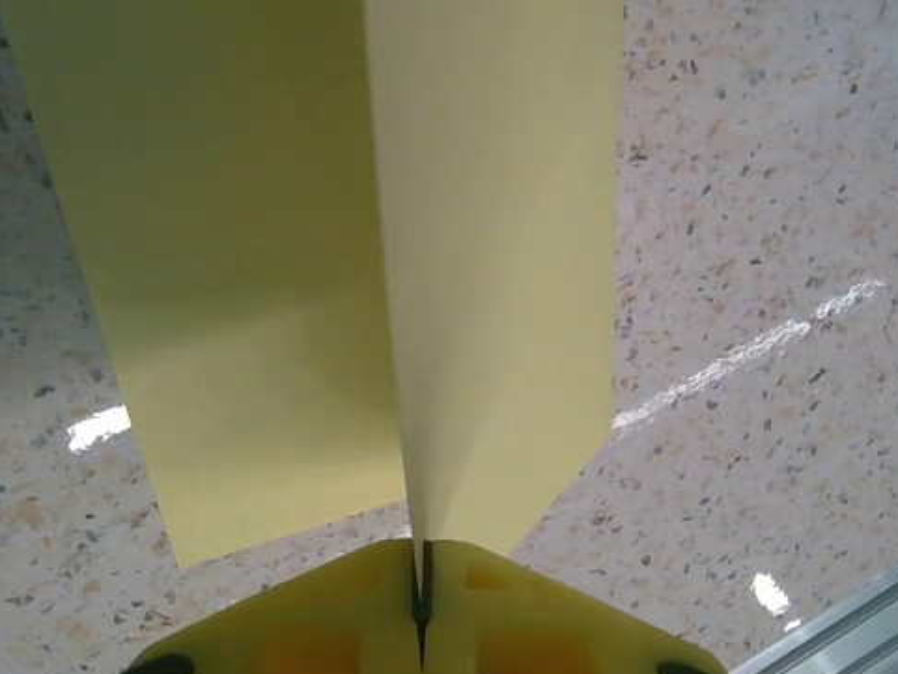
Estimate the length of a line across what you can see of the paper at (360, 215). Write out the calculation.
Actual size ≈ 9.6 cm
Edge pixels: (66, 215), (611, 215)
Apparent size = 611 - 66 = 545 px
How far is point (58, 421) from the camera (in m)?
0.12
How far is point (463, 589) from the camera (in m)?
0.08
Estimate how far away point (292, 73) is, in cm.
10.8
